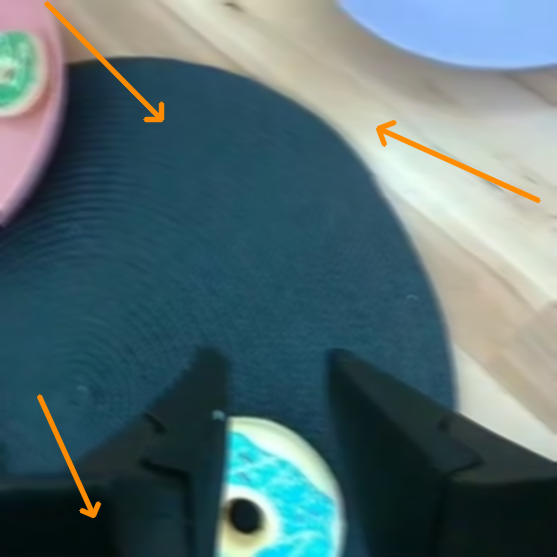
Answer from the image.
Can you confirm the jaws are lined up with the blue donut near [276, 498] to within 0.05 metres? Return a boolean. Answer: false
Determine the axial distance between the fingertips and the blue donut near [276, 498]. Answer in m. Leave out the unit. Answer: 0.067
